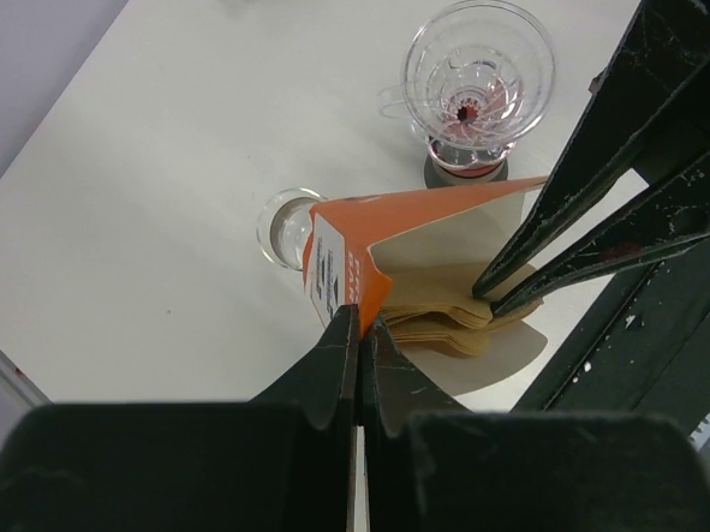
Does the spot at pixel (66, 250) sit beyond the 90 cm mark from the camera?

no

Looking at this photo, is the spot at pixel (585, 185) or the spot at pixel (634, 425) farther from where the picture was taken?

The spot at pixel (585, 185) is farther.

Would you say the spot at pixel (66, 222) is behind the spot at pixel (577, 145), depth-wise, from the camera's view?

yes

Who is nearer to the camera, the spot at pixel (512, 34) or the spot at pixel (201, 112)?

the spot at pixel (512, 34)

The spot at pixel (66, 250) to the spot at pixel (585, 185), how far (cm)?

Looks like 65.3 cm.

